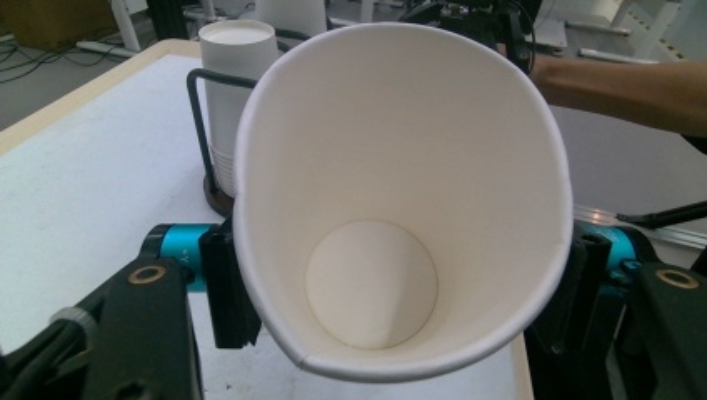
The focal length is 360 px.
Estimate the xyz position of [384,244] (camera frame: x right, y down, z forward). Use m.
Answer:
(0.013, 0.018, 0.147)

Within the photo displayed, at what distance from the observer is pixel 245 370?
0.752 feet

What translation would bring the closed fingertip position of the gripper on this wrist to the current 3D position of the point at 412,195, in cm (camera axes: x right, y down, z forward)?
(1.1, -0.8, 1.5)

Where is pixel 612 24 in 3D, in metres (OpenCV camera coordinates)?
(1.748, -1.171, 2.396)

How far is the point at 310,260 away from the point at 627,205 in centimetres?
147.4

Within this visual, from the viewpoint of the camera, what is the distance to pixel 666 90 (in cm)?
36.9

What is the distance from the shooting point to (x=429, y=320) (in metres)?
0.12

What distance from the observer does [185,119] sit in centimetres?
44.6

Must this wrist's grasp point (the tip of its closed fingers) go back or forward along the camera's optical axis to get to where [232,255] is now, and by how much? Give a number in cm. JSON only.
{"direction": "back", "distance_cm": 3.2}

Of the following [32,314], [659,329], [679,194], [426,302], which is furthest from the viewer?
[679,194]

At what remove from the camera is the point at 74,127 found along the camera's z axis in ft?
1.37

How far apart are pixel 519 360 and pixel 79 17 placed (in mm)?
2698

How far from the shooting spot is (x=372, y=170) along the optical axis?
124 mm

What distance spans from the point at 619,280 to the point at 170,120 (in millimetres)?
473

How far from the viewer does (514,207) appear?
89 mm

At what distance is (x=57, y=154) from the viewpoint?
379 mm

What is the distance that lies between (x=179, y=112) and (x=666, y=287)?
0.50 m

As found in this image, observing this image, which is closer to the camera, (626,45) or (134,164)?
(134,164)

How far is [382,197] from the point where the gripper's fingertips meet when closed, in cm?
2.3

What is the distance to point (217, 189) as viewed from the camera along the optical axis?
0.33 meters

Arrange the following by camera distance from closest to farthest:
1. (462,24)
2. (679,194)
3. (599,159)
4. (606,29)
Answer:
(462,24) < (679,194) < (599,159) < (606,29)

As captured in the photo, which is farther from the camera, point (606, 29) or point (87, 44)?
point (606, 29)

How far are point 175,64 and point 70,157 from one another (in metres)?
0.26

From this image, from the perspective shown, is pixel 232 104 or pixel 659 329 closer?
pixel 659 329

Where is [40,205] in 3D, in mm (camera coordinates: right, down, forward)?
(-280, 6, 323)

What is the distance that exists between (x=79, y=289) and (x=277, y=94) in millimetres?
271

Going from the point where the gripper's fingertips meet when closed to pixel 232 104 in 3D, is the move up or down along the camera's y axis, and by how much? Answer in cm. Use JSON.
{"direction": "up", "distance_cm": 7.7}
